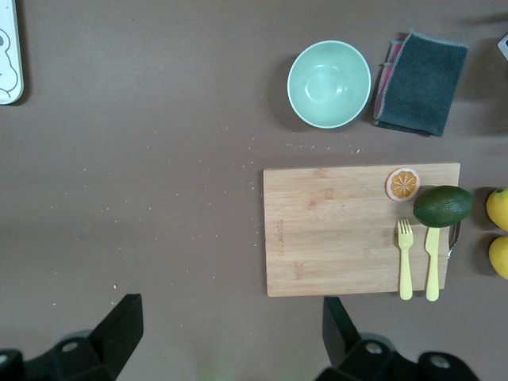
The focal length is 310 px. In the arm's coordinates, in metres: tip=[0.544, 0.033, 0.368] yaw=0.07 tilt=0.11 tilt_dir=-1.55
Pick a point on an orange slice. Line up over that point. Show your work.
Orange slice: pixel (402, 182)
Spot straight below the gripper: (248, 178)
Error right in the image ≈ 0.256 m
Error up in the image ≈ -0.005 m
Image right, in the arm's axes = (cos(yaw), sin(yaw)) = (cos(0.07), sin(0.07)) = (0.998, 0.070)
Image up, in the arm's axes = (-sin(yaw), cos(yaw)) = (-0.070, 0.998)
Move = error right * image right + error up * image up = 0.256 * (0.998, 0.070) + (-0.005) * (-0.070, 0.998) = (0.256, 0.013) m
Goal = tip + move = (0.544, 0.033) + (0.256, 0.013) = (0.800, 0.046) m
Length of the move = sqrt(0.256^2 + 0.013^2) = 0.256 m
Lined up before the move (within 0.02 m)? 0.256 >= 0.02, so no
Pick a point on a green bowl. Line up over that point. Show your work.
Green bowl: pixel (329, 79)
Spot straight below the gripper: (248, 178)
Error right in the image ≈ 0.127 m
Error up in the image ≈ 0.157 m
Image right, in the arm's axes = (cos(yaw), sin(yaw)) = (cos(0.07), sin(0.07)) = (0.998, 0.070)
Image up, in the arm's axes = (-sin(yaw), cos(yaw)) = (-0.070, 0.998)
Move = error right * image right + error up * image up = 0.127 * (0.998, 0.070) + 0.157 * (-0.070, 0.998) = (0.116, 0.166) m
Goal = tip + move = (0.544, 0.033) + (0.116, 0.166) = (0.660, 0.199) m
Length of the move = sqrt(0.116^2 + 0.166^2) = 0.203 m
Lined up before the move (within 0.02 m)? 0.203 >= 0.02, so no
